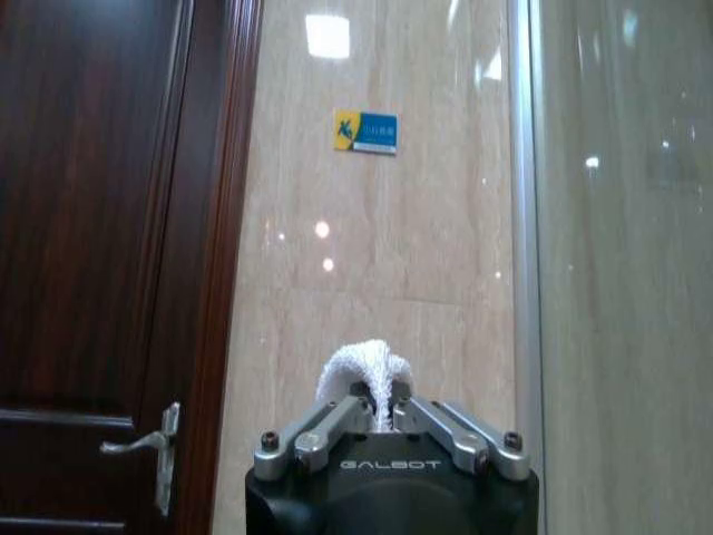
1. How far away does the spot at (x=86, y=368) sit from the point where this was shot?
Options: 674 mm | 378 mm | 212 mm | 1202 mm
674 mm
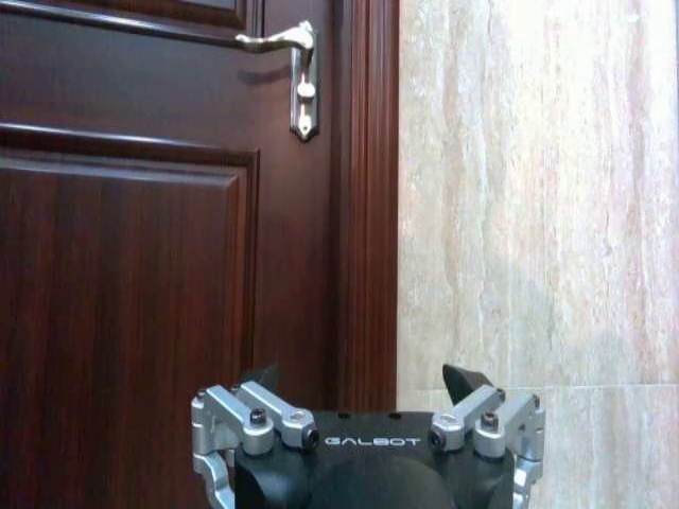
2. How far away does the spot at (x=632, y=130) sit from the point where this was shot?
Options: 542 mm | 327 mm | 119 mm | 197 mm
542 mm
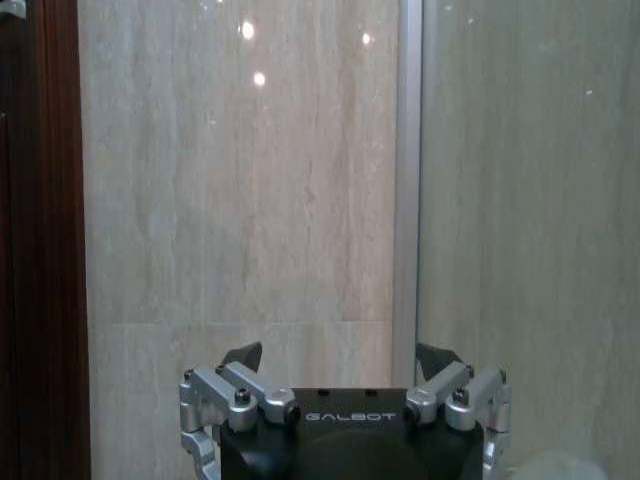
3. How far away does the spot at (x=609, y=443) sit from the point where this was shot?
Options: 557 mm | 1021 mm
557 mm
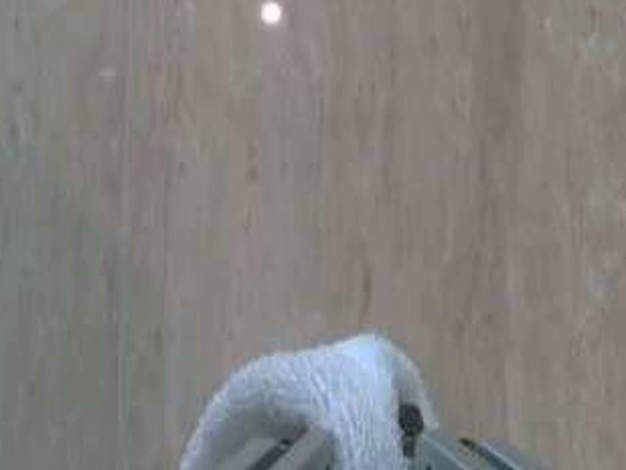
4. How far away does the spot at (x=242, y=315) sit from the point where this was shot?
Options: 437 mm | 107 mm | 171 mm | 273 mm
273 mm
